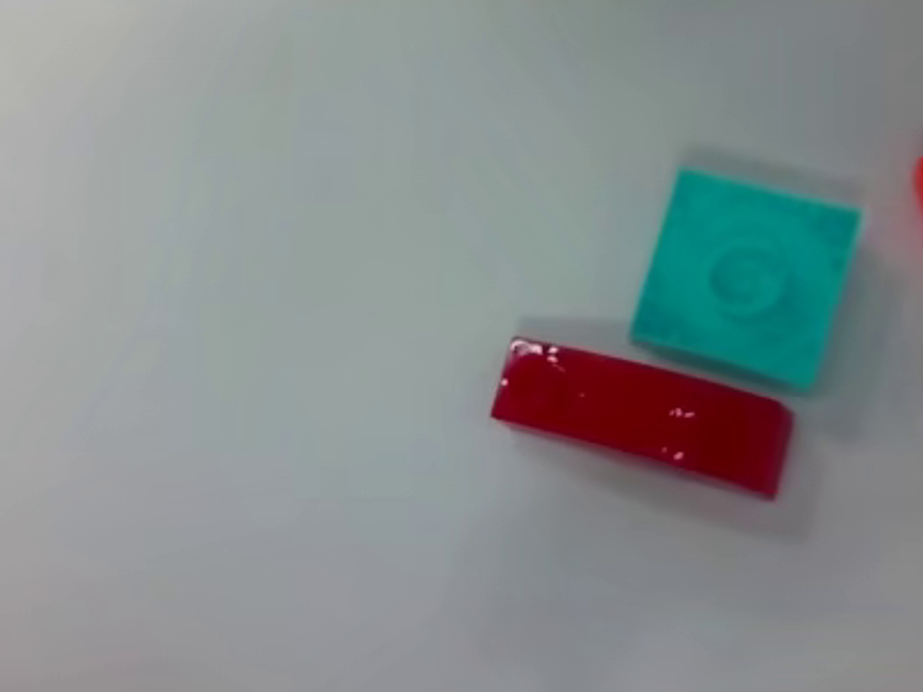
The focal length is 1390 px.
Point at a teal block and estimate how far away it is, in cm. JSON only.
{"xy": [746, 275], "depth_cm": 23.9}
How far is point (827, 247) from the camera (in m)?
0.238
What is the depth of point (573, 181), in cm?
25.8
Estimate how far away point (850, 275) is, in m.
0.245
